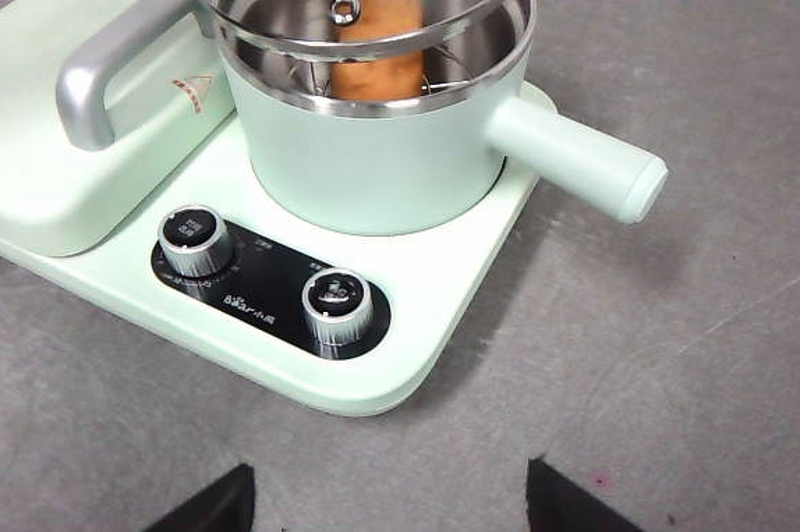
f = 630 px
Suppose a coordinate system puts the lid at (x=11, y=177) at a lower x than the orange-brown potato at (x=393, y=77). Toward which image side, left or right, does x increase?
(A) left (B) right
B
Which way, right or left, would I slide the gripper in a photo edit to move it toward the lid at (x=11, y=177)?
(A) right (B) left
B
